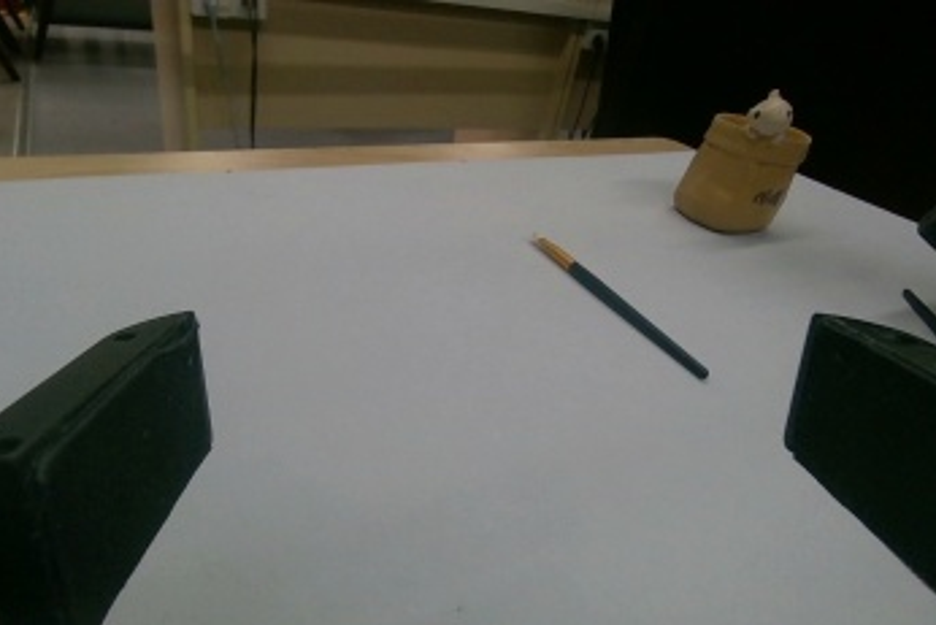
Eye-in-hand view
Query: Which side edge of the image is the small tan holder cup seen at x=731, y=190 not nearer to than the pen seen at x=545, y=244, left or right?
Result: left
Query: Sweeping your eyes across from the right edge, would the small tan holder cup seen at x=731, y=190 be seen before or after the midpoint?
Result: before
